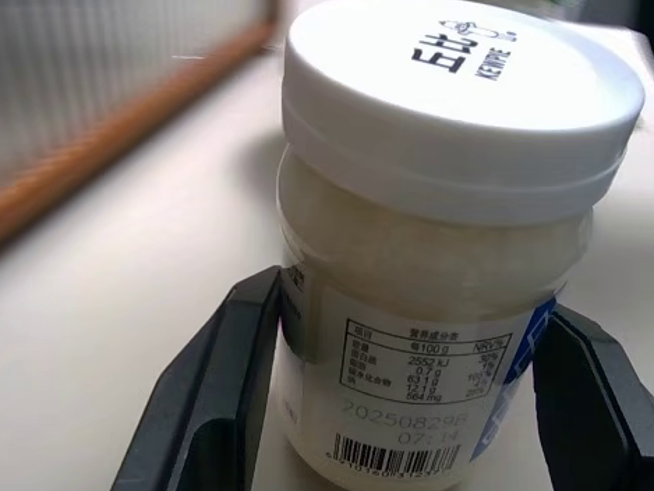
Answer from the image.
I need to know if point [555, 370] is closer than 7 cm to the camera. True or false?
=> False
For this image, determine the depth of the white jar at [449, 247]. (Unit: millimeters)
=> 74 mm
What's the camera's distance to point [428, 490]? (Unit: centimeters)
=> 11.4 cm
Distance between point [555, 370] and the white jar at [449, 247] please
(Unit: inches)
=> 1.5 in
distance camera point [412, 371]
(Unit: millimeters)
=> 88 mm
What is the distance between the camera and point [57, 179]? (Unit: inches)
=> 8.5 in
